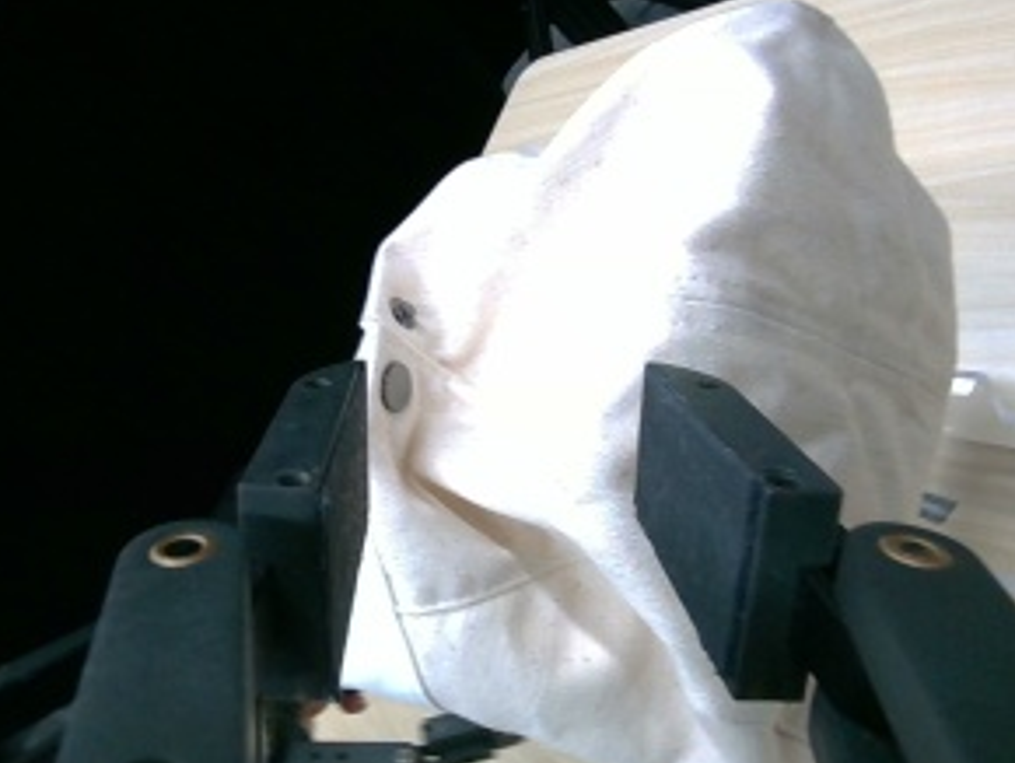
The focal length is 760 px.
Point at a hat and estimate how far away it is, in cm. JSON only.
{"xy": [754, 218], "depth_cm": 15.5}
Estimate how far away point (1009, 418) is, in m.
0.280
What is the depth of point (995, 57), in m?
0.361
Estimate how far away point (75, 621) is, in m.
1.092
